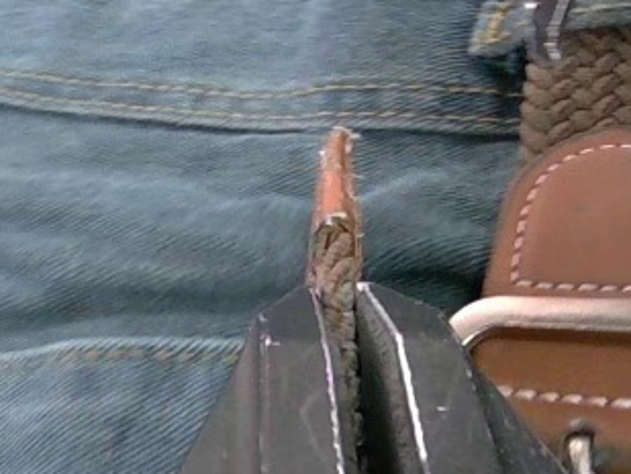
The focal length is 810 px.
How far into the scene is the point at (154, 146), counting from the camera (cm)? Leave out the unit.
17.4
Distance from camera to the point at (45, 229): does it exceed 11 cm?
yes
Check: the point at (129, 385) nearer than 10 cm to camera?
no
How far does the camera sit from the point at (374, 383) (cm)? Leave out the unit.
7.8
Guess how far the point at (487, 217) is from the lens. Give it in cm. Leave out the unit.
13.8
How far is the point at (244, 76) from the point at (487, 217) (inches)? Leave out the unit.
2.7
